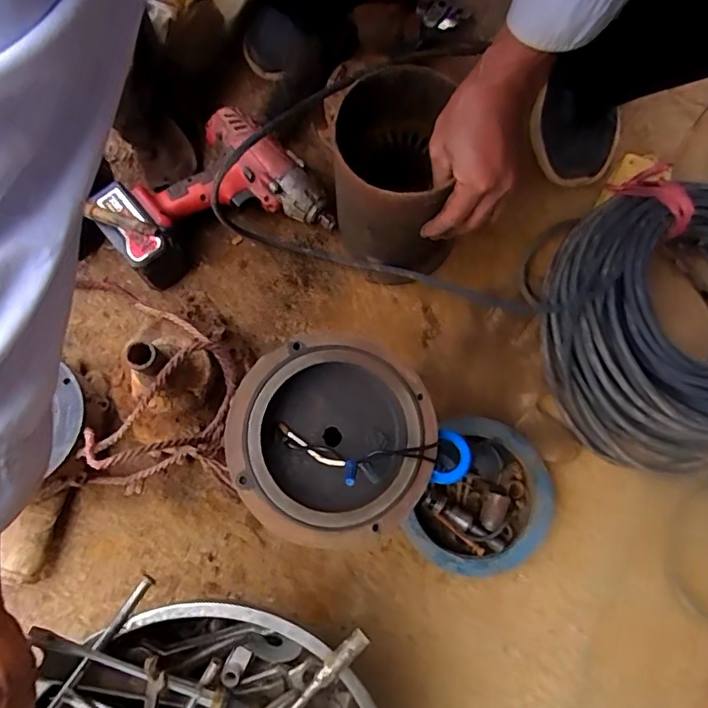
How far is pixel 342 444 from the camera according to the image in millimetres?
417

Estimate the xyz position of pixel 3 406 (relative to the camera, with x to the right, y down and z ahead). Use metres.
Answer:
(-0.189, 0.028, 0.292)

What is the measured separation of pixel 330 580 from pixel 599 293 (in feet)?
1.34

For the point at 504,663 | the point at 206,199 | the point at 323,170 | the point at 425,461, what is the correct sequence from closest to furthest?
the point at 425,461
the point at 504,663
the point at 206,199
the point at 323,170

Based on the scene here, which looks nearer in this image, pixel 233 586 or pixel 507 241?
pixel 233 586

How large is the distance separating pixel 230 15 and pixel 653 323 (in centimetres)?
60.9

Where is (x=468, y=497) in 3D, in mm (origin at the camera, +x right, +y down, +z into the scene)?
(122, 153, 580)

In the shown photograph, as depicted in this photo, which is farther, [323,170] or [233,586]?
[323,170]

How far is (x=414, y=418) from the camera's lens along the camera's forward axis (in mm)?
412

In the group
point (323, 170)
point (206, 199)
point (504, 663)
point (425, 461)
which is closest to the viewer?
point (425, 461)

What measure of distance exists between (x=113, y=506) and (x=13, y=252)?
40.4cm

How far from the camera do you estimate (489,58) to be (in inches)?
16.84

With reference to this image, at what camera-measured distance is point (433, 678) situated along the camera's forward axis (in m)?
0.56

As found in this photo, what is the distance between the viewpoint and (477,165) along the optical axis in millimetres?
451

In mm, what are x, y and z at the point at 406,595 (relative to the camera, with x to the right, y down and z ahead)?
(56, 257, 578)

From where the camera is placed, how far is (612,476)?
59.1 cm

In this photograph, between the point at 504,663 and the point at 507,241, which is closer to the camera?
the point at 504,663

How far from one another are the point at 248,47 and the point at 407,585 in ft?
2.19

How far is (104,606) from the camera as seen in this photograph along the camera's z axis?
1.860 feet

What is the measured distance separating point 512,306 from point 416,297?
0.361 ft

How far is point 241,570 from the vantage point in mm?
574

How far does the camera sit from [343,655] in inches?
16.45

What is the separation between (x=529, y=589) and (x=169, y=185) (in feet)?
1.98
